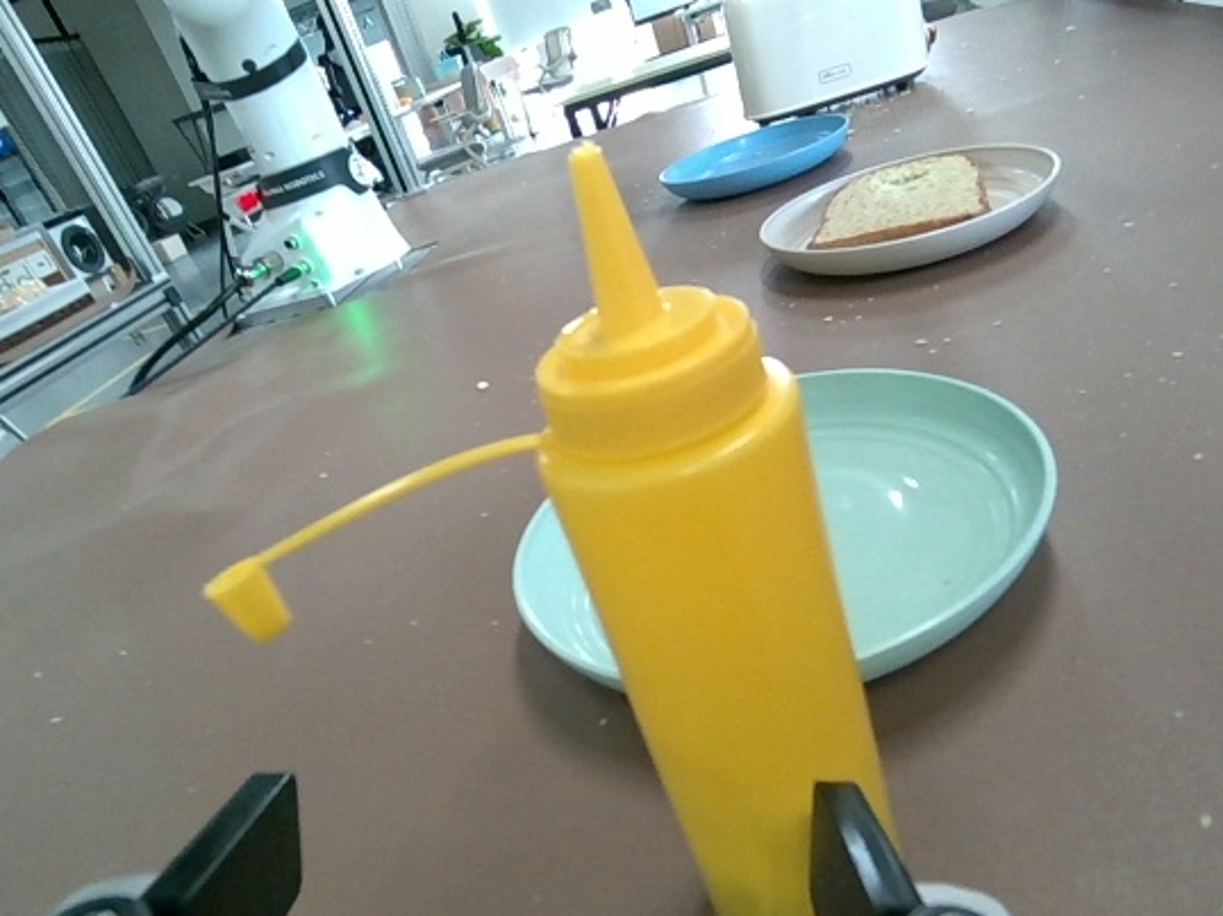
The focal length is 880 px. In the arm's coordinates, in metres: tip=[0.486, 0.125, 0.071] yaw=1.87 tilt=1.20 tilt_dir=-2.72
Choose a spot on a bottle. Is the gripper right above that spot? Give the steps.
Bottle: at (708, 612)
Spot straight below the gripper: below the picture
Gap right in the picture ≈ 0.037 m
Gap up in the picture ≈ 0.003 m
Picture right, in the arm's axes = (cos(yaw), sin(yaw)) = (cos(1.87), sin(1.87)) = (-0.295, 0.956)
Picture up, in the arm's axes = (-sin(yaw), cos(yaw)) = (-0.956, -0.295)
Move = gap right × picture right + gap up × picture up = 0.037 × (-0.295, 0.956) + 0.003 × (-0.956, -0.295) = (-0.014, 0.034) m
Target = tip + move = (0.486, 0.125) + (-0.014, 0.034) = (0.472, 0.159) m
Distance to move = √((-0.014)² + 0.034²) = 0.037 m
Lined up (within 0.02 m)? 0.037 ≥ 0.02, so no
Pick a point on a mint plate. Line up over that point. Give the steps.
Mint plate: at (924, 498)
Spot straight below the gripper: below the picture
Gap right in the picture ≈ 0.109 m
Gap up in the picture ≈ 0.170 m
Picture right, in the arm's axes = (cos(yaw), sin(yaw)) = (cos(1.87), sin(1.87)) = (-0.295, 0.956)
Picture up, in the arm's axes = (-sin(yaw), cos(yaw)) = (-0.956, -0.295)
Move = gap right × picture right + gap up × picture up = 0.109 × (-0.295, 0.956) + 0.170 × (-0.956, -0.295) = (-0.195, 0.054) m
Target = tip + move = (0.486, 0.125) + (-0.195, 0.054) = (0.291, 0.179) m
Distance to move = √((-0.195)² + 0.054²) = 0.202 m
Already lined up (within 0.02 m)? 0.202 ≥ 0.02, so no
